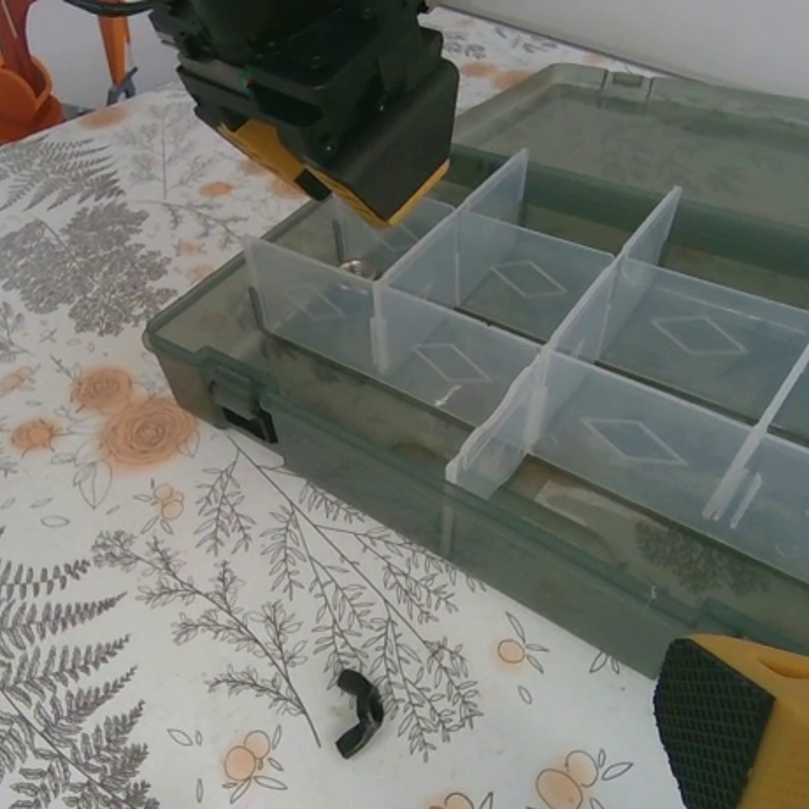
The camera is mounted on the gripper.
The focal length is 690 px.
The sideways correction needed to align the end effector with the organiser box at (332, 439) is 0.5 cm right.
Relative to the jaws, the side-to-side position of the dividers at (525, 413) is 7.6 cm right.
The image puts the organiser box at (332, 439) at a depth of 24.3 cm.
Looking through the camera, the dividers at (525, 413) are about 25.3 cm away.
